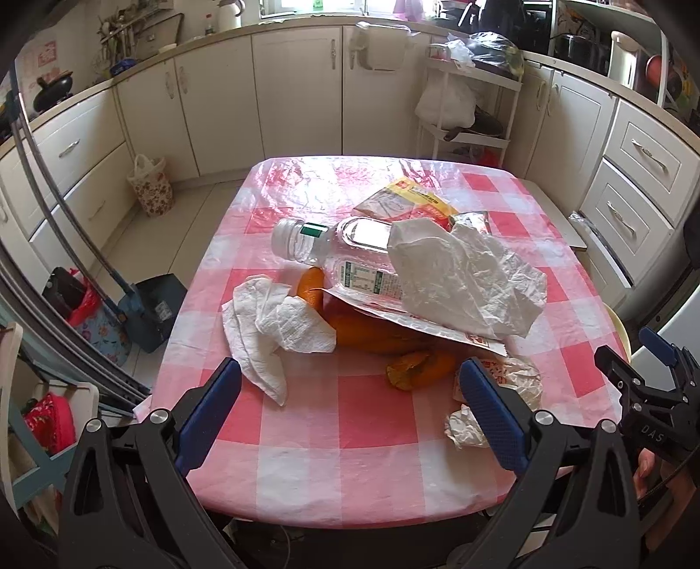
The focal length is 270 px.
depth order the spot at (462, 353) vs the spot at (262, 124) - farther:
spot at (262, 124)
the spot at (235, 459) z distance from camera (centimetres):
14.4
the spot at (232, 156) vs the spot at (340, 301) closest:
spot at (340, 301)
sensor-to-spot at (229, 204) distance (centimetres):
110.9
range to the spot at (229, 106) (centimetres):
90.6
